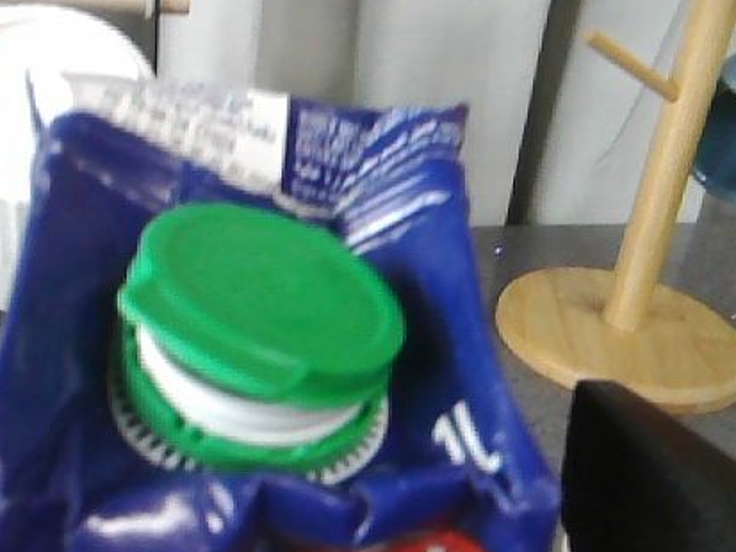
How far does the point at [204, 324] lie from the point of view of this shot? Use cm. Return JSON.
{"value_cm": 7.9}
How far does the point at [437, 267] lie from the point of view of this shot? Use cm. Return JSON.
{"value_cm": 10.0}
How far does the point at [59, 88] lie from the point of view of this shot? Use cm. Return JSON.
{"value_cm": 11.6}
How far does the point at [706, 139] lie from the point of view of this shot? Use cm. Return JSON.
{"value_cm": 47.7}
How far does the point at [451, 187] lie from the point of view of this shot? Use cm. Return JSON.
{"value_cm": 10.6}
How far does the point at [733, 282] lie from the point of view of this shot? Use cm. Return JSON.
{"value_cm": 58.2}
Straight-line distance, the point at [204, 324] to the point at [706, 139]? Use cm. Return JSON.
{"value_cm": 44.9}
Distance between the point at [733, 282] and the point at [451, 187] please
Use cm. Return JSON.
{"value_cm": 52.6}
